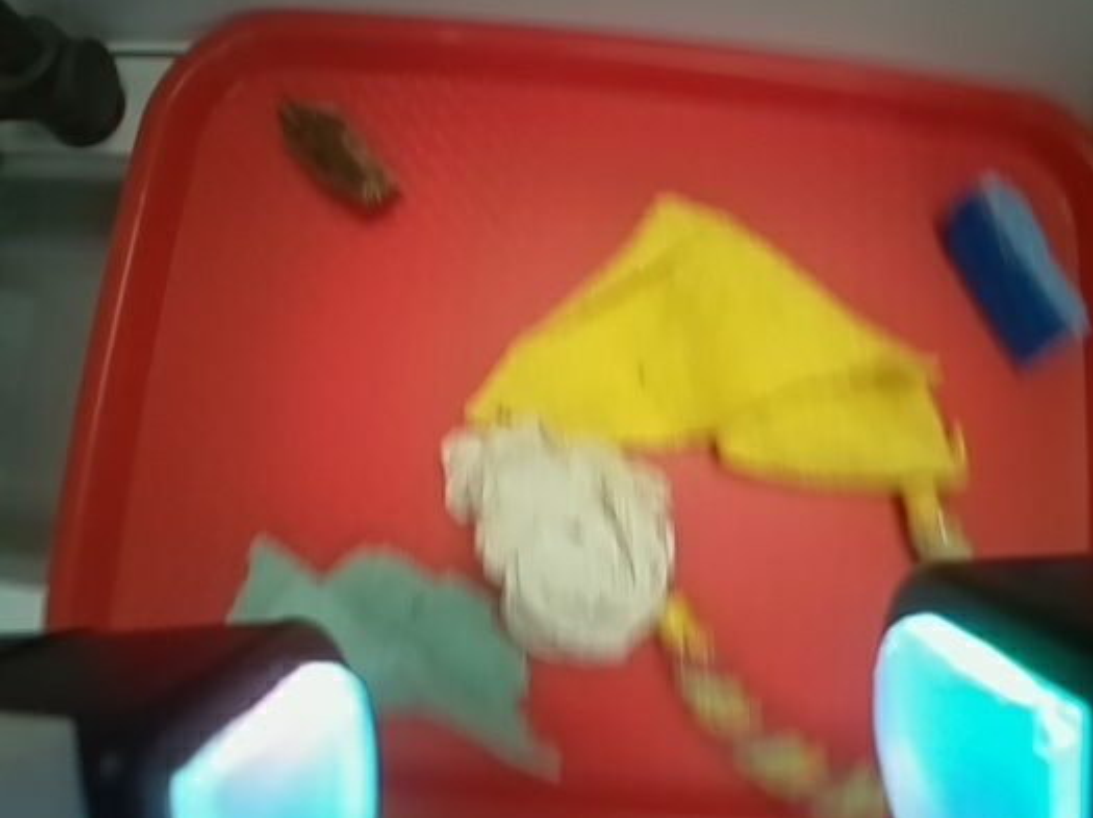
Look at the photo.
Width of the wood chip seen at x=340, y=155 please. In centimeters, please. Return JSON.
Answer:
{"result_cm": 2.3}
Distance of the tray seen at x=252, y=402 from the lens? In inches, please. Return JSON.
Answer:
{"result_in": 10.1}
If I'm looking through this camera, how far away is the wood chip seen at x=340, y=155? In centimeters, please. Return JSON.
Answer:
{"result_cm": 25.8}
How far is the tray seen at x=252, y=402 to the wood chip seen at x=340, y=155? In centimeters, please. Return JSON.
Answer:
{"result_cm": 10.0}
